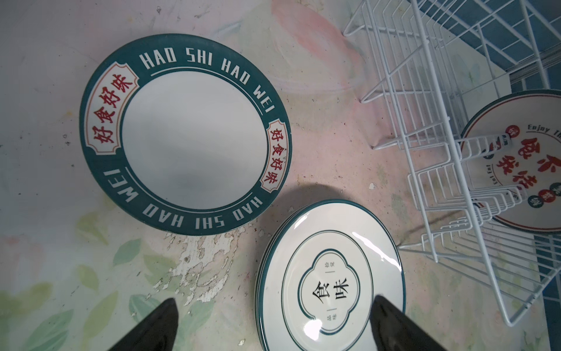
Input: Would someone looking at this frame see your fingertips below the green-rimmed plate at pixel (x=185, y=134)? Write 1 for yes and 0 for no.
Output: 1
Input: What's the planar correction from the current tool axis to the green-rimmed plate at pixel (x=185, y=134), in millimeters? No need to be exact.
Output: 85 millimeters left, 48 millimeters up
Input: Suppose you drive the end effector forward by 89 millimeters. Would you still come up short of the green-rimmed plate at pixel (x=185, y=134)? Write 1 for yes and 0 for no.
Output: 1
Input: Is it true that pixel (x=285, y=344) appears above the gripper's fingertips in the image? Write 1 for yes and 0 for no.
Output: 0
